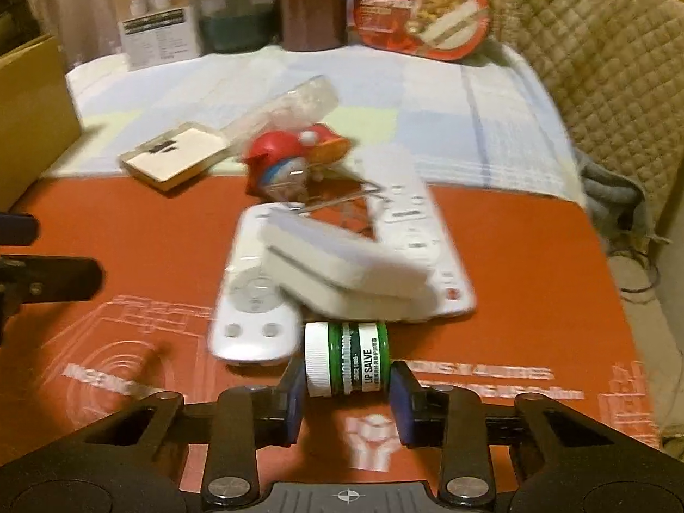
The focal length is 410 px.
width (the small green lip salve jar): 3cm
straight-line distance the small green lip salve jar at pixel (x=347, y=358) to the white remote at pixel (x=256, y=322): 7cm
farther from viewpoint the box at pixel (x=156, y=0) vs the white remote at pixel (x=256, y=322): the box
